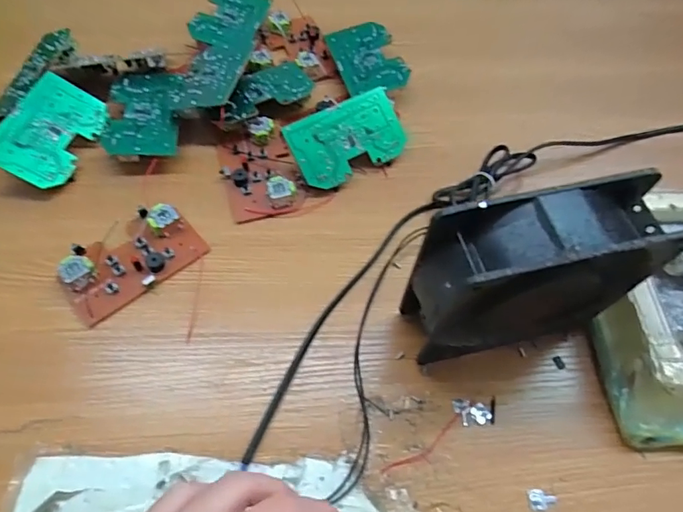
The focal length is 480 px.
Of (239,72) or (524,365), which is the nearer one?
(524,365)

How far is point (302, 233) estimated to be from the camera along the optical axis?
0.348 metres

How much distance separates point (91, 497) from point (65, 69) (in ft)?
1.053

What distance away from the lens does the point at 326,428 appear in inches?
11.09

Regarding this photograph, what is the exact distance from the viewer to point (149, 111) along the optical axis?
1.256 ft

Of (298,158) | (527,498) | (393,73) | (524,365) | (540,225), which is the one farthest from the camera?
(393,73)

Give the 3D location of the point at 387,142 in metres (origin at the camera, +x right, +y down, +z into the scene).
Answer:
(0.036, -0.089, 0.380)

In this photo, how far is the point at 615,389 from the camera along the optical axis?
28.7 cm

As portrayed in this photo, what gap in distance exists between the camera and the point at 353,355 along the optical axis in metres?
0.303

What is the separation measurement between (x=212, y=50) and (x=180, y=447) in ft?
1.053

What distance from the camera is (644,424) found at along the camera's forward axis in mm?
273

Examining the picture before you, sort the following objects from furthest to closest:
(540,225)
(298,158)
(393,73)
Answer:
1. (393,73)
2. (298,158)
3. (540,225)

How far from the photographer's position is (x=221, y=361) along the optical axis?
0.301 m

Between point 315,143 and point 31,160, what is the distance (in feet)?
0.685

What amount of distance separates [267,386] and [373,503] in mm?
89

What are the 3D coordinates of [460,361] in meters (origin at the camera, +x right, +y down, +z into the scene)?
(0.076, 0.067, 0.305)

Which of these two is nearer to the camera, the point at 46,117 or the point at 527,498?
the point at 527,498

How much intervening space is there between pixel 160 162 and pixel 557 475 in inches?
13.58

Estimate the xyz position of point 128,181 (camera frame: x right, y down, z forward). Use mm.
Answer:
(-165, -58, 372)

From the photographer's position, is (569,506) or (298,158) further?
(298,158)

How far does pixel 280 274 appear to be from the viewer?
33.0 cm

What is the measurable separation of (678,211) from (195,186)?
341 mm

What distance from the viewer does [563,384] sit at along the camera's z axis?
11.81 inches
